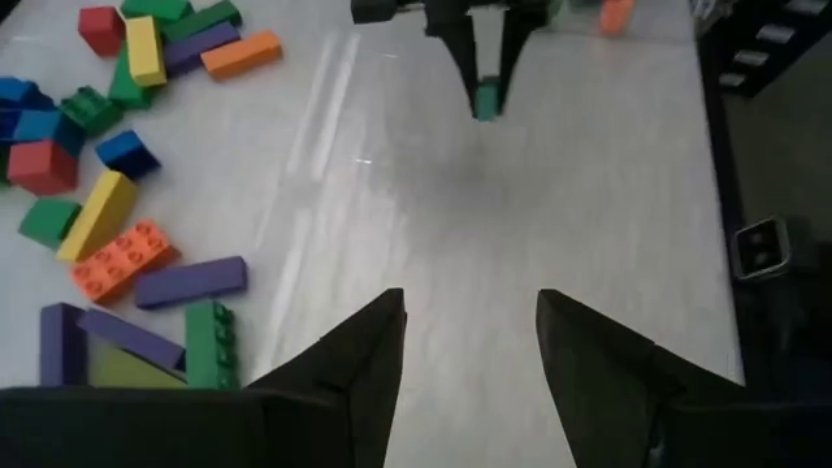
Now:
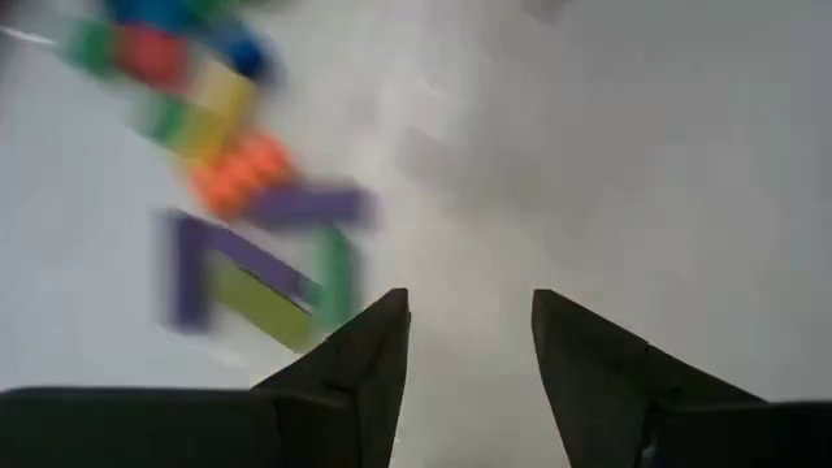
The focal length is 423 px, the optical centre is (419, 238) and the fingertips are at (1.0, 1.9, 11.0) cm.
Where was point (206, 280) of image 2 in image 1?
[84, 363]
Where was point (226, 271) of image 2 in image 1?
[104, 351]
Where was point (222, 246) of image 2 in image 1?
[100, 328]
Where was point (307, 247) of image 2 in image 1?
[188, 321]
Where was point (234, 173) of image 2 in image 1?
[111, 261]
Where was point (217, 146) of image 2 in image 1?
[96, 238]
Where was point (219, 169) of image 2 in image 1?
[97, 259]
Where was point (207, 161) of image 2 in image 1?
[85, 254]
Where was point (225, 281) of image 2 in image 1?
[103, 362]
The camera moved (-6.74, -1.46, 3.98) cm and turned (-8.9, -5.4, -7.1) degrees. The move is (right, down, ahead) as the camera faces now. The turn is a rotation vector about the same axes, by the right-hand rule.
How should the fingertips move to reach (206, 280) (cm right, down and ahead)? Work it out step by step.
In image 1: (84, 363)
Lens distortion: small
Without the rotation = (84, 363) rotated by (8.9, 5.4, 7.1) degrees = (144, 253)
Shift in x = 144 - 206 = -62 px
Pixels from centre = 144 - 419 = -275 px
Depth = (focal length × move right - pixels from centre × move ahead) / shift = (423 × (-6.74) - (-275) × 3.98) / (-62) = (-2851.02 - (-1094.5)) / (-62) = -1756.52 / (-62) = 28.3 cm
Right of the camera ≈ -14.4 cm
Down from the camera ≈ 2.8 cm
From the fingertips = (right, down, depth) - fingertips = (-14.4, 2.8, 28.3) - (1.0, 1.9, 11.0) = (-15.4, 0.9, 17.3) cm
Would closing now pinch that exact spot? no
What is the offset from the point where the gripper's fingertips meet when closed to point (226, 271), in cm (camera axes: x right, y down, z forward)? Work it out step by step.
In image 1: (104, 351)
Lens distortion: small
Without the rotation = (104, 351) rotated by (8.9, 5.4, 7.1) degrees = (161, 244)
Shift in x = 161 - 226 = -65 px
Pixels from centre = 161 - 419 = -258 px
Depth = (focal length × move right - pixels from centre × move ahead) / shift = (423 × (-6.74) - (-258) × 3.98) / (-65) = (-2851.02 - (-1026.84)) / (-65) = -1824.18 / (-65) = 28.1 cm
Right of the camera = (x - centre x) × depth / focal length = (226 - 419) × 28.1 / 423 = -12.8 cm
Down from the camera = (y - centre y) × depth / focal length = (271 - 238) × 28.1 / 423 = 2.2 cm
From the fingertips = (right, down, depth) - fingertips = (-12.8, 2.2, 28.1) - (1.0, 1.9, 11.0) = (-13.8, 0.3, 17.1) cm
Would closing now pinch that exact spot? no
